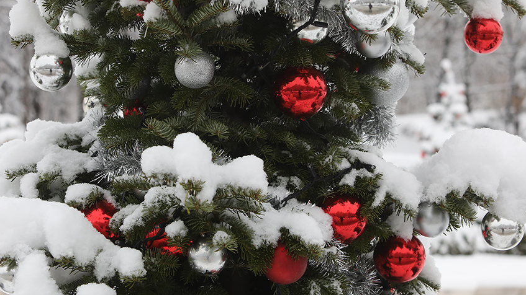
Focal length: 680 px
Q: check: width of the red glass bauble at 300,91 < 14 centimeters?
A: Yes.
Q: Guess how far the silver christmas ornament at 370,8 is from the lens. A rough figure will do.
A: I'd say 86 centimeters.
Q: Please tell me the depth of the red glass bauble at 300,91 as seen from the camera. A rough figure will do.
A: Looks like 98 centimeters.
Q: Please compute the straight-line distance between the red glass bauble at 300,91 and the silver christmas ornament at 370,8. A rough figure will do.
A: Roughly 18 centimeters.
